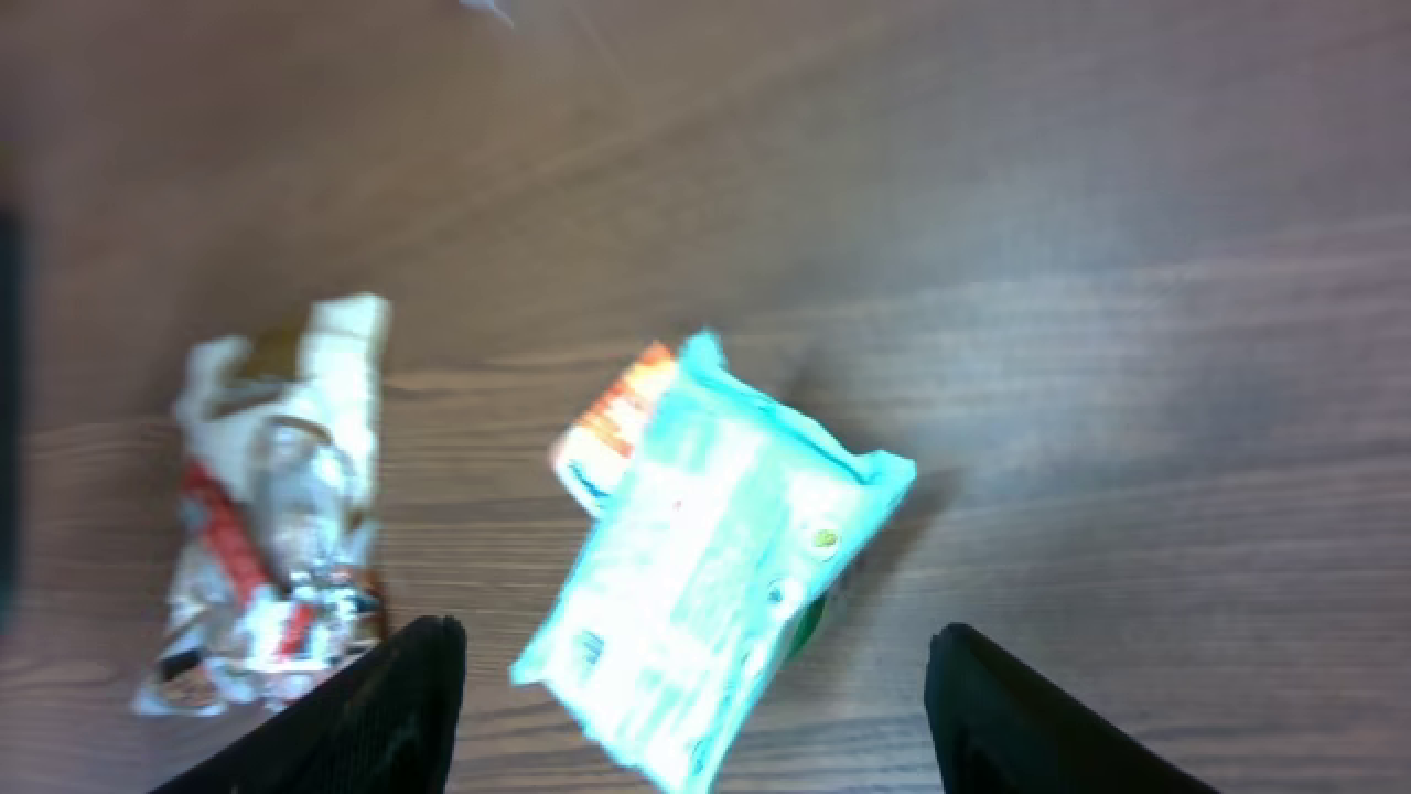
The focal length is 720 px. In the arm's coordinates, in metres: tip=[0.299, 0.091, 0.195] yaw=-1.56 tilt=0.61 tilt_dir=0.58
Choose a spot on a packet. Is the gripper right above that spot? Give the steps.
Packet: at (746, 508)
Spot straight below the gripper: (838, 553)
Gap right in the picture: about -0.026 m
Gap up in the picture: about 0.011 m
Picture right, in the arm's axes = (cos(yaw), sin(yaw)) = (cos(-1.56), sin(-1.56)) = (0.011, -1.000)
Picture up, in the arm's axes = (-sin(yaw), cos(yaw)) = (1.000, 0.011)
Move = gap right * picture right + gap up * picture up = -0.026 * (0.011, -1.000) + 0.011 * (1.000, 0.011) = (0.011, 0.026) m
New position = tip + move = (0.299, 0.091) + (0.011, 0.026) = (0.310, 0.117) m
Distance to move = sqrt(0.011^2 + 0.026^2) = 0.028 m
Lined up (within 0.02 m)? 0.028 >= 0.02, so no
